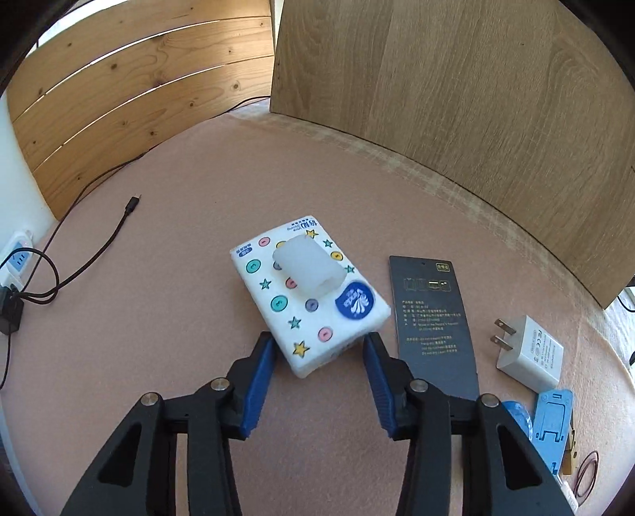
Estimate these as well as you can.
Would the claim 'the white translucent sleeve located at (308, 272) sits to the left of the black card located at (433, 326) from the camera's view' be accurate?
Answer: yes
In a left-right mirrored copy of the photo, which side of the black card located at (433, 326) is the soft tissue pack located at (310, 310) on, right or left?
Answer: right
